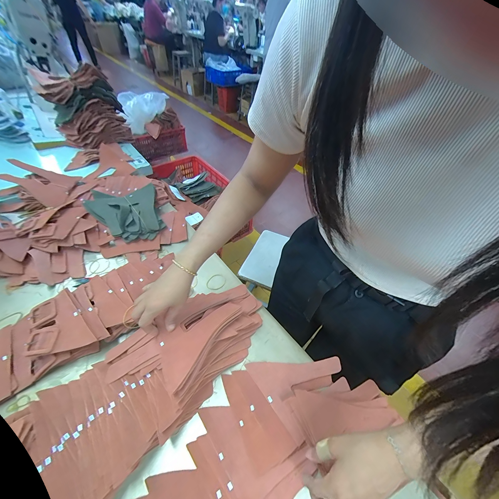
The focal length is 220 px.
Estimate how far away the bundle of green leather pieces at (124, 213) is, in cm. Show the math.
Opposite edges: (85, 209), (158, 209)
Real size ~ 21.9 cm
Apparent size = 158 - 85 = 73 px
Depth = focal length * real size / apparent size = 220 * 21.9 / 73 = 66.0 cm
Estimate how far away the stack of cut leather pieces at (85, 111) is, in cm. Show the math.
Opposite edges: (86, 63), (128, 142)
Real size ~ 34.7 cm
Apparent size = sqrt((128 - 86)**2 + (142 - 63)**2) = 89 px
Depth = focal length * real size / apparent size = 220 * 34.7 / 89 = 85.8 cm
